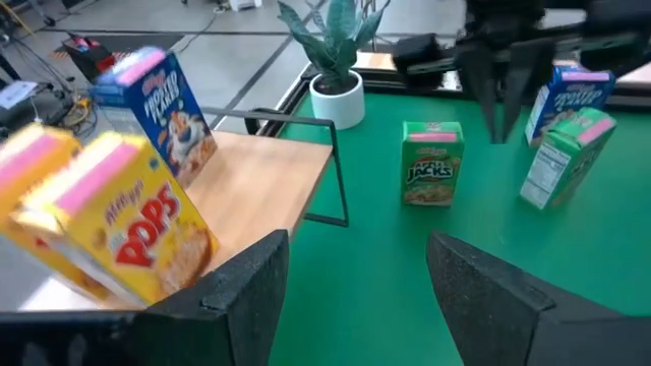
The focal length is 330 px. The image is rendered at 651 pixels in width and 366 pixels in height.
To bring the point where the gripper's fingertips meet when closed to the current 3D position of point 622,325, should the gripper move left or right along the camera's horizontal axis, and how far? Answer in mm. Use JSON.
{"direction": "right", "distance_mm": 29}

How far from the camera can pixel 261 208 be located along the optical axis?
32.2cm

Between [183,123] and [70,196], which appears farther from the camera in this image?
[183,123]

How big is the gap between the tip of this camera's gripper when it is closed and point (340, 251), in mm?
344

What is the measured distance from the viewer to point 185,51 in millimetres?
3235

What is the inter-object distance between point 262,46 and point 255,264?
3.333m

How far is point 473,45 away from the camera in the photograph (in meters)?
0.278

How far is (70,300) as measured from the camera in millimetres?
277

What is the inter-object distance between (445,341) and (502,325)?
331 mm

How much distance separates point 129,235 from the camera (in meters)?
0.208

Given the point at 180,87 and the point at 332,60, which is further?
the point at 332,60

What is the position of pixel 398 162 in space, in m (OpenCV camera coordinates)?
(0.116, -0.040, 0.550)

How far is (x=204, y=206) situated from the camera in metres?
0.333

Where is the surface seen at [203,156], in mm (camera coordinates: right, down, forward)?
(-141, -34, 373)

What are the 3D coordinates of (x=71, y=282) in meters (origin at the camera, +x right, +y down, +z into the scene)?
(-0.197, 0.074, 0.251)

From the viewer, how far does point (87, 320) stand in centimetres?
3.5

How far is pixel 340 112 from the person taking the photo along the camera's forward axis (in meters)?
0.602

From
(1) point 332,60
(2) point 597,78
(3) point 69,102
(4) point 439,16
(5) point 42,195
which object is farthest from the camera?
(4) point 439,16

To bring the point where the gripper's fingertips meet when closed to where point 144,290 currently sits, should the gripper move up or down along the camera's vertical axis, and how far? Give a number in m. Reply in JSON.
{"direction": "down", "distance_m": 0.052}

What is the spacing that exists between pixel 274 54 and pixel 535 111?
2756 millimetres

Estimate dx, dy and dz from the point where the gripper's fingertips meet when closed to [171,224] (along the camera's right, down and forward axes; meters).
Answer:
(-0.125, 0.008, 0.130)

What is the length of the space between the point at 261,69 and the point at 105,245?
9.156 ft

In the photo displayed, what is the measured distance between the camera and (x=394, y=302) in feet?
1.278

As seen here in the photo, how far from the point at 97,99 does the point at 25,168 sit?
0.323ft

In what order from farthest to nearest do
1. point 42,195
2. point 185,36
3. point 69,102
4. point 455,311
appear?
point 185,36, point 69,102, point 42,195, point 455,311

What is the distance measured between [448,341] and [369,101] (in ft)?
1.577

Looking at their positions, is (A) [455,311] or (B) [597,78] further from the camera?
(B) [597,78]
